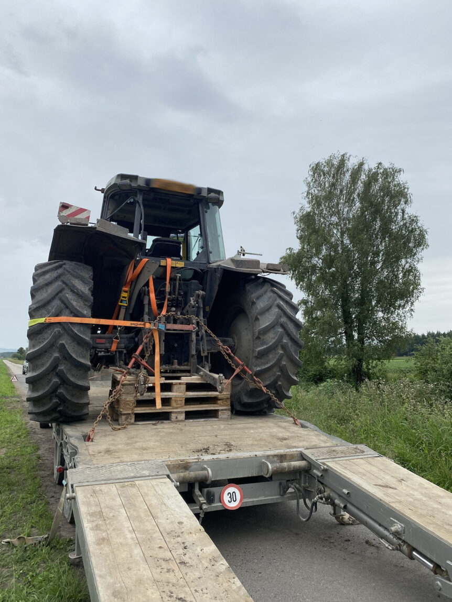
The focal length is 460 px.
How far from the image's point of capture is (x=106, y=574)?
171 cm

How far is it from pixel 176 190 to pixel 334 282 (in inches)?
628

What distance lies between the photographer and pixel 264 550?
3049mm

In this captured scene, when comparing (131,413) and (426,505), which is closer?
(426,505)

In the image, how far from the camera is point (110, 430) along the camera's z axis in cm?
358

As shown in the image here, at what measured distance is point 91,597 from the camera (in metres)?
1.72

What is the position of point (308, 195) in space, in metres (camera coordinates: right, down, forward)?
(3.89, -4.99, 21.62)

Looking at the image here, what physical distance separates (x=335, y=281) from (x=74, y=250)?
17.0m

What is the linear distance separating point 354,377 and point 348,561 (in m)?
17.9

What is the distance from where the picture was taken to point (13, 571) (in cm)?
259

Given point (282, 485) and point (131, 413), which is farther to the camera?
point (131, 413)

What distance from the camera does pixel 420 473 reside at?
15.1ft

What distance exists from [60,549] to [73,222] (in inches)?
94.0

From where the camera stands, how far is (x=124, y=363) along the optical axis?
15.6 feet

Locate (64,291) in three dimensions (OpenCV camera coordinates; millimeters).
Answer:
(-1329, -78, 3785)

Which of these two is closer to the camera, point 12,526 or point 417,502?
point 417,502

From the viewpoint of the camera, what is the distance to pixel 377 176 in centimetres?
2078

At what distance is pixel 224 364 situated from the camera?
523cm

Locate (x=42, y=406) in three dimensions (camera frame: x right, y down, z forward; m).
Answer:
(-1.46, 0.84, 3.67)

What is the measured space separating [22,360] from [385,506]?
78.0 m

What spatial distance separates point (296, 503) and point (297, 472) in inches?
26.4

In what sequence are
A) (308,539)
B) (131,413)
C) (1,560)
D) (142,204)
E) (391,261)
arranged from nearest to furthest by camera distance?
(1,560) < (308,539) < (131,413) < (142,204) < (391,261)

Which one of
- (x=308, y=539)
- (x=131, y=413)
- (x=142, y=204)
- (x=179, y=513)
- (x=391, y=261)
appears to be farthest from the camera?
(x=391, y=261)
